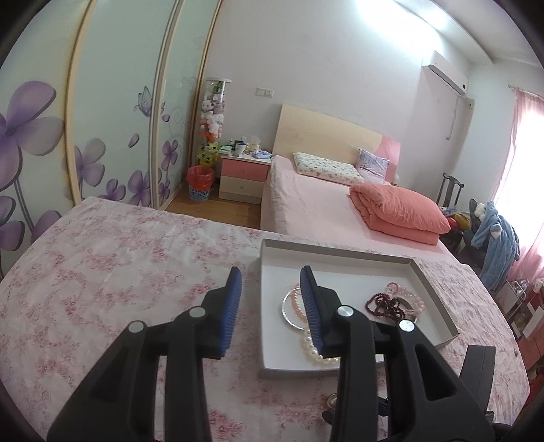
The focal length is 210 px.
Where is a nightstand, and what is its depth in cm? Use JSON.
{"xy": [244, 174], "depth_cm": 192.8}
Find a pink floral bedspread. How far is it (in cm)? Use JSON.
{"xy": [112, 264], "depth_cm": 24.3}
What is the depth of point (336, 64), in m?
1.681
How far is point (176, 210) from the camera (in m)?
1.724
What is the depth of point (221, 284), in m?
0.276
